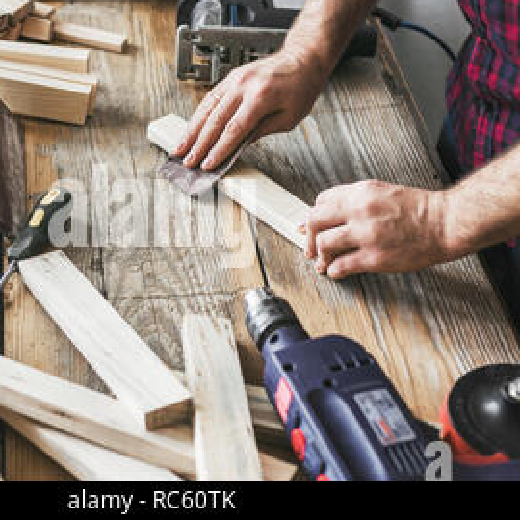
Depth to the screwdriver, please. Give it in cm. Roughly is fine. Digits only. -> 121
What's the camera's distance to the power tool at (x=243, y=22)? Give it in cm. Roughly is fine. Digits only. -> 150
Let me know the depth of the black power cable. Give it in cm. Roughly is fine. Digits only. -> 158
